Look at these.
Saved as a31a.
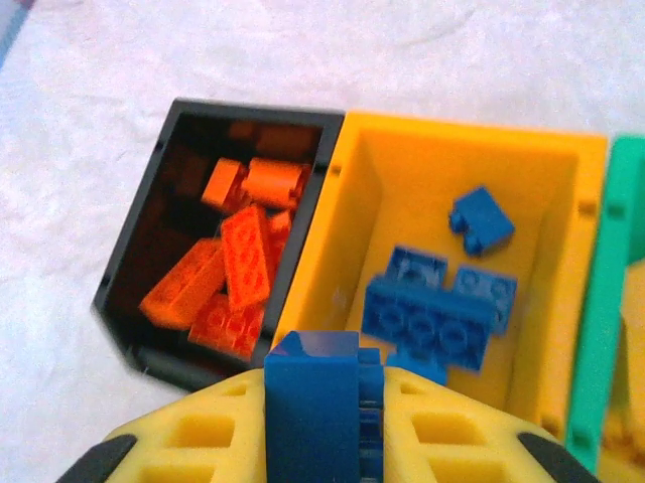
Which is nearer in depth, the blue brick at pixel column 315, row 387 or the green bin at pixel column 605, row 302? the blue brick
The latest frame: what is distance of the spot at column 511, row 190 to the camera 21.5 centimeters
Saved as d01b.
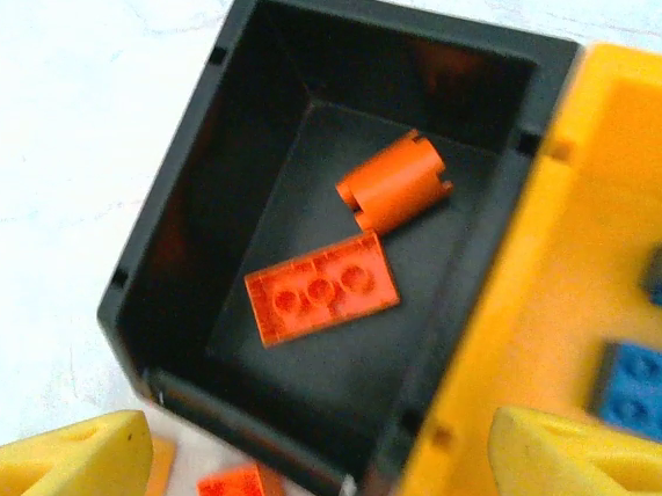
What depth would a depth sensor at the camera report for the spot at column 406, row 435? 13.2 centimeters
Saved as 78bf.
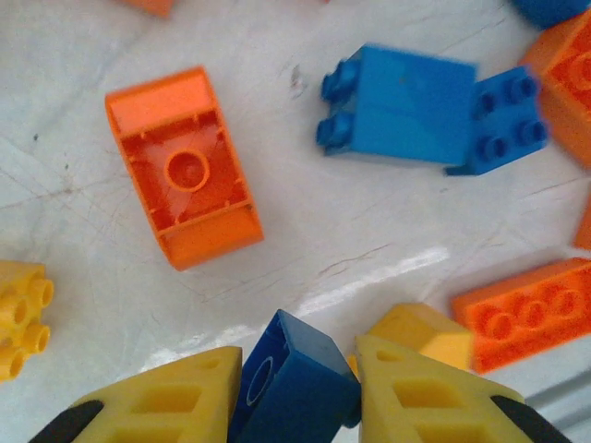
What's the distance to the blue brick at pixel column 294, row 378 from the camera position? 7.6 centimeters
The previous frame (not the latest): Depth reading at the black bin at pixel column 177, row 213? 17.2 centimeters
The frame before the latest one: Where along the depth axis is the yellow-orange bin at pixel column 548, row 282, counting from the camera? 19.9 centimeters
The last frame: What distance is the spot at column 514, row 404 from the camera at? 6.1 centimeters
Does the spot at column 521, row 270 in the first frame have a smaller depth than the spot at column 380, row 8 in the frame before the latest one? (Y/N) N
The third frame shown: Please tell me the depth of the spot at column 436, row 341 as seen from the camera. 12.3 centimeters
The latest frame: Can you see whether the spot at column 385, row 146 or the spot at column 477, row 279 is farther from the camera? the spot at column 477, row 279
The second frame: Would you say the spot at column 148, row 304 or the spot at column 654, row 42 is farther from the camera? the spot at column 654, row 42
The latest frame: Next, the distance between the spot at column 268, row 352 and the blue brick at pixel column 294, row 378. 2.0 centimeters
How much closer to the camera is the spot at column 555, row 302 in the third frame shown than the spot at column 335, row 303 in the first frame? 7.0 centimeters
